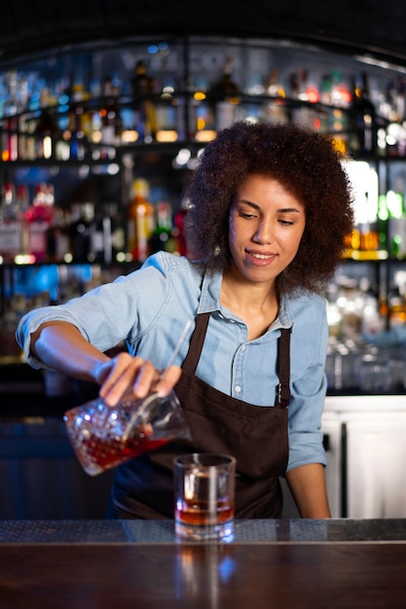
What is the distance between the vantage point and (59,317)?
1.37 meters

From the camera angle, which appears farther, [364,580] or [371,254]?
[371,254]

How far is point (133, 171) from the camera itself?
13.2 feet

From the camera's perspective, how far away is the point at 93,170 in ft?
13.1

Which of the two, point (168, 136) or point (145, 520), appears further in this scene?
point (168, 136)

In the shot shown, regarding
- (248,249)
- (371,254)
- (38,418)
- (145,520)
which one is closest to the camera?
(145,520)

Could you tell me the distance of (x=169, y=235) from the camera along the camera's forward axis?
11.9 feet

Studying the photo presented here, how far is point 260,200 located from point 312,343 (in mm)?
350

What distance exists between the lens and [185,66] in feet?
12.1

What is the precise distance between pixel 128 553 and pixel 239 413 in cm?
56

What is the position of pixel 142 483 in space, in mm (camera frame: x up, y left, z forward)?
(-361, 121, 1552)

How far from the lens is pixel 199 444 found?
1570 millimetres

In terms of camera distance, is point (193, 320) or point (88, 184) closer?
point (193, 320)

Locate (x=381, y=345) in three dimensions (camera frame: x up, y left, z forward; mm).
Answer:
(-182, -785, 3398)

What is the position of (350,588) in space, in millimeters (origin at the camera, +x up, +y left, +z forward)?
(-353, -183, 958)

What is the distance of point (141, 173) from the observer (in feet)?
13.1

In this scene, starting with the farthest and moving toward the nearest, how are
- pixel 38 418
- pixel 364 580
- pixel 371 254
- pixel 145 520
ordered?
pixel 371 254
pixel 38 418
pixel 145 520
pixel 364 580

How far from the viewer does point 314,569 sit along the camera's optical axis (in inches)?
39.9

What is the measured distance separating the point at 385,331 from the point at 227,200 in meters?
2.25

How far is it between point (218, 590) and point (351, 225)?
1.06m

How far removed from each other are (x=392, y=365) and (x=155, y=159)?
165cm

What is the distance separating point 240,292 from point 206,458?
0.63 meters

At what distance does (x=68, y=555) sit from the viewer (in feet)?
3.49
